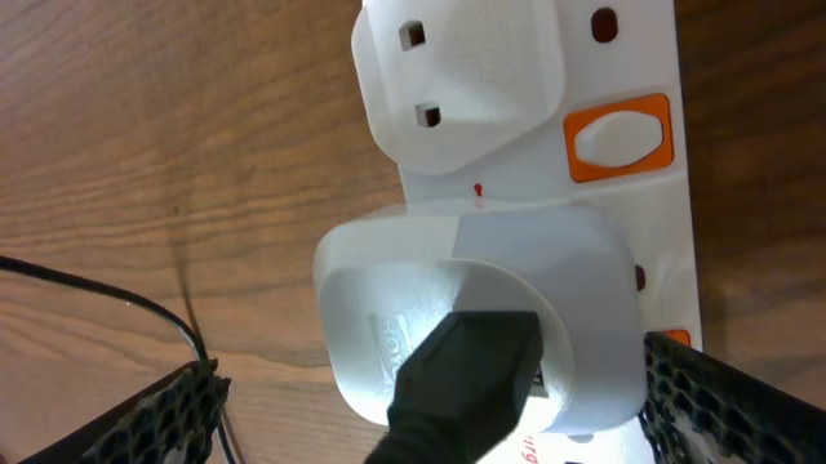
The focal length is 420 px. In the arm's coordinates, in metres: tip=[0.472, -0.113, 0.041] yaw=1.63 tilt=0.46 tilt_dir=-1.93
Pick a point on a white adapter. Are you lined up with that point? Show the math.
White adapter: at (426, 290)
Going straight down, the gripper lands at: (408, 383)
Offset right in the image ≈ 0.008 m
Offset up in the image ≈ 0.027 m
Image right, in the arm's axes = (cos(yaw), sin(yaw)) = (cos(1.63), sin(1.63)) = (-0.059, 0.998)
Image up, in the arm's axes = (-sin(yaw), cos(yaw)) = (-0.998, -0.059)
Move = offset right * image right + offset up * image up = 0.008 * (-0.059, 0.998) + 0.027 * (-0.998, -0.059) = (-0.027, 0.006) m
Goal = tip + move = (0.472, -0.113) + (-0.027, 0.006) = (0.445, -0.107) m
Distance to move = sqrt((-0.027)^2 + 0.006^2) = 0.028 m
Lined up (within 0.02 m)? 0.028 >= 0.02, so no
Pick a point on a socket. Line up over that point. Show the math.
Socket: at (518, 77)
Going straight down, the gripper lands at: (408, 383)
Offset right in the image ≈ 0.017 m
Offset up in the image ≈ 0.066 m
Image right, in the arm's axes = (cos(yaw), sin(yaw)) = (cos(1.63), sin(1.63)) = (-0.059, 0.998)
Image up, in the arm's axes = (-sin(yaw), cos(yaw)) = (-0.998, -0.059)
Move = offset right * image right + offset up * image up = 0.017 * (-0.059, 0.998) + 0.066 * (-0.998, -0.059) = (-0.067, 0.013) m
Goal = tip + move = (0.472, -0.113) + (-0.067, 0.013) = (0.405, -0.100) m
Distance to move = sqrt((-0.067)^2 + 0.013^2) = 0.068 m
Already lined up (within 0.02 m)? 0.068 >= 0.02, so no
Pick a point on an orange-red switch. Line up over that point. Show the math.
Orange-red switch: at (620, 137)
Going straight down, the gripper lands at: (408, 383)
Offset right in the image ≈ 0.037 m
Offset up in the image ≈ 0.055 m
Image right, in the arm's axes = (cos(yaw), sin(yaw)) = (cos(1.63), sin(1.63)) = (-0.059, 0.998)
Image up, in the arm's axes = (-sin(yaw), cos(yaw)) = (-0.998, -0.059)
Move = offset right * image right + offset up * image up = 0.037 * (-0.059, 0.998) + 0.055 * (-0.998, -0.059) = (-0.057, 0.034) m
Goal = tip + move = (0.472, -0.113) + (-0.057, 0.034) = (0.415, -0.079) m
Distance to move = sqrt((-0.057)^2 + 0.034^2) = 0.066 m
Already lined up (within 0.02 m)? 0.066 >= 0.02, so no
